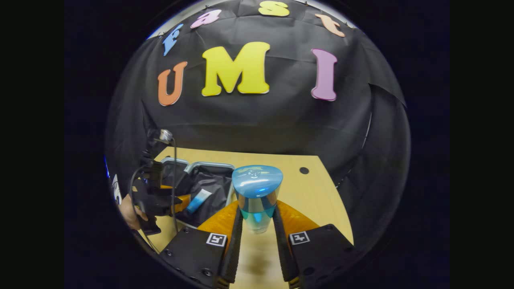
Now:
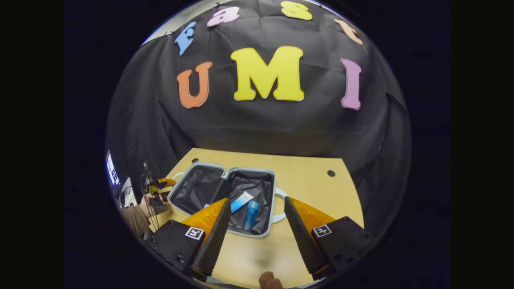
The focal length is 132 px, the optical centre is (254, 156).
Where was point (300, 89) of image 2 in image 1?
[265, 82]
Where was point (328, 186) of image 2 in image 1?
[300, 183]
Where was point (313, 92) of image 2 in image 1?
[278, 84]
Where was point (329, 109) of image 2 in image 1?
[296, 101]
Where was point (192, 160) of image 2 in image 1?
[165, 157]
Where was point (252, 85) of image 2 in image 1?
[219, 81]
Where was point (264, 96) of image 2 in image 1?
[229, 91]
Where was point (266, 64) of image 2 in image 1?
[232, 60]
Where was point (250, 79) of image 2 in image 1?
[217, 75]
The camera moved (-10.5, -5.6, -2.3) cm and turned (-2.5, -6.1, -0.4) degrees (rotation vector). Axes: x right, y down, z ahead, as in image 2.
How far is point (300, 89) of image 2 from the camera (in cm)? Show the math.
Same point in image 1: (265, 82)
Lens distortion: too large to triangulate
Estimated depth ≈ 54.6 cm
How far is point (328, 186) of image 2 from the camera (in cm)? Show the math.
Same point in image 1: (300, 183)
Lens distortion: too large to triangulate
Estimated depth ≈ 54.3 cm
